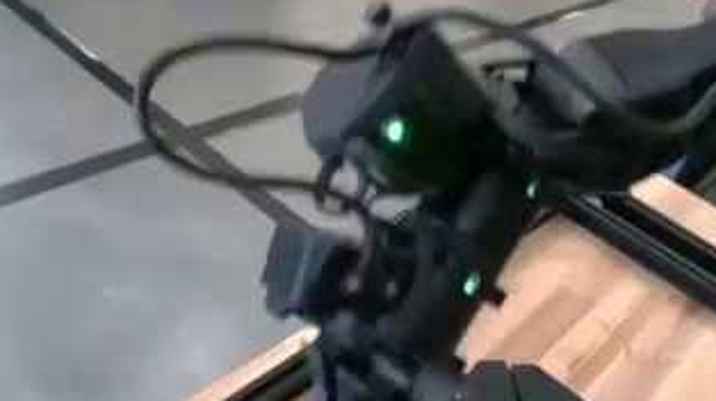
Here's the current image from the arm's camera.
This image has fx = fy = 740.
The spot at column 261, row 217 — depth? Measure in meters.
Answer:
2.077m
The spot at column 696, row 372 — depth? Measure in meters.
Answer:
0.598m
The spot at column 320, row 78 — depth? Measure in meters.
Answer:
0.373m
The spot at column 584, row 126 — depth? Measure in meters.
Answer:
0.336m
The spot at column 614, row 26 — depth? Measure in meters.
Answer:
3.784m
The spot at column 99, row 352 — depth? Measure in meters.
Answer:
1.605m
